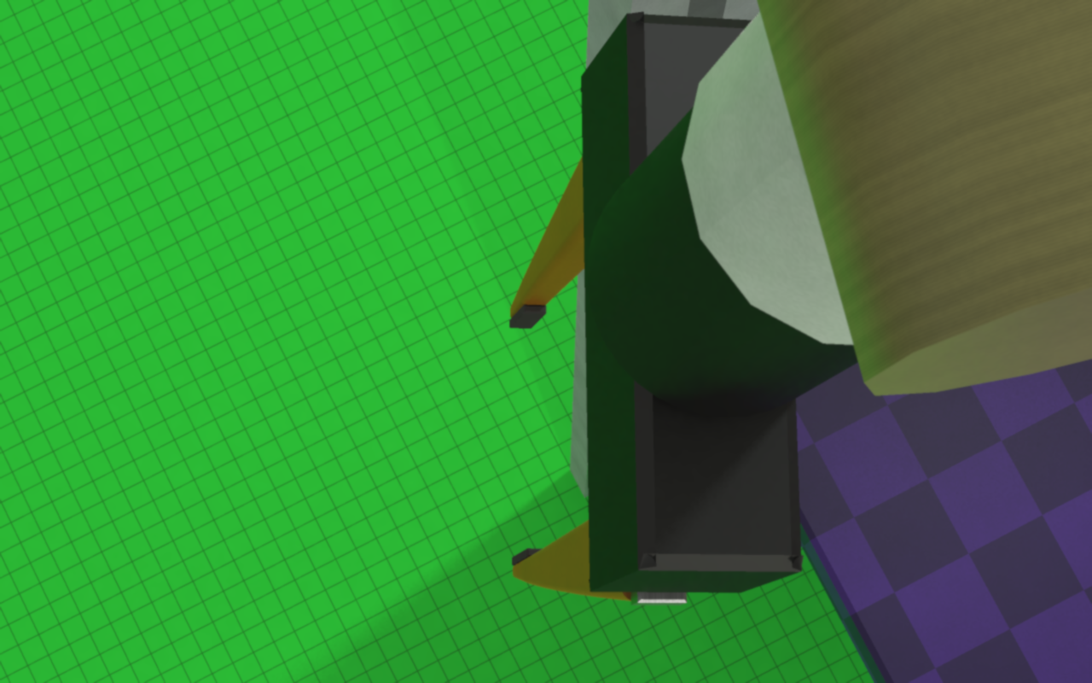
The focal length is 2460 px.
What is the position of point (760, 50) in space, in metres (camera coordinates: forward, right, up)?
(0.305, 0.027, 0.036)

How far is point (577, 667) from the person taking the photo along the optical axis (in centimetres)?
153.5

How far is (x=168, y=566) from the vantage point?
1.547 meters

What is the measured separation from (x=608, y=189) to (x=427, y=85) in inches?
46.54

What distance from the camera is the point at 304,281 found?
157.9cm

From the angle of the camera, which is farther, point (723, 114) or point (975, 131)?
point (723, 114)

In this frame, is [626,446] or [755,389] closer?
[755,389]

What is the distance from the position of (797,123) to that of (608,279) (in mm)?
122

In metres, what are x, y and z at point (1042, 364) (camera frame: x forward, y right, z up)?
(0.293, 0.059, -0.003)

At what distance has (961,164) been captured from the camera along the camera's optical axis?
24.7 centimetres

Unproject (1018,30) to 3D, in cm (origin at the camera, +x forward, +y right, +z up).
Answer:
(24.4, 4.7, 3.1)

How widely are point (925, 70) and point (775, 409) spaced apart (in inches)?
6.51

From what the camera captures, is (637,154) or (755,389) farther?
(637,154)

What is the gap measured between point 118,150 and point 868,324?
1373 mm

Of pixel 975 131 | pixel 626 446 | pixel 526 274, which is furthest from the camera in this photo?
pixel 526 274

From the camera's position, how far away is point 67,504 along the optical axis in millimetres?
1555

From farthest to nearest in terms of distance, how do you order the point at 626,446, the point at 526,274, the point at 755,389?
1. the point at 526,274
2. the point at 626,446
3. the point at 755,389

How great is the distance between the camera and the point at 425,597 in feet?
5.063

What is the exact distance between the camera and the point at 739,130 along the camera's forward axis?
312mm

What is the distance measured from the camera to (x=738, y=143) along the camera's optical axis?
1.028ft

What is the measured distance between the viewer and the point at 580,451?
139.2 centimetres

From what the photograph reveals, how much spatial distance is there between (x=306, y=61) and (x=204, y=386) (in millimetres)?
223
